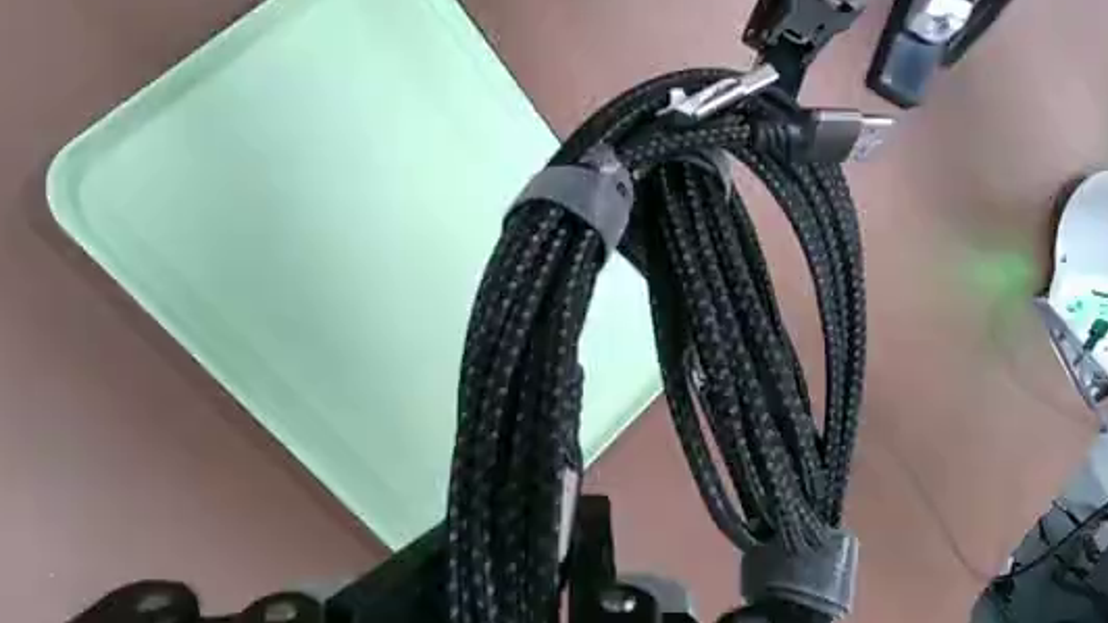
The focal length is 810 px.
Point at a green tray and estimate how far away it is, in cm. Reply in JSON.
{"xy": [296, 198], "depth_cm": 50.6}
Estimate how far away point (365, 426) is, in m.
0.54
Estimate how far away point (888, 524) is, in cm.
74.8
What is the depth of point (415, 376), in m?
0.55
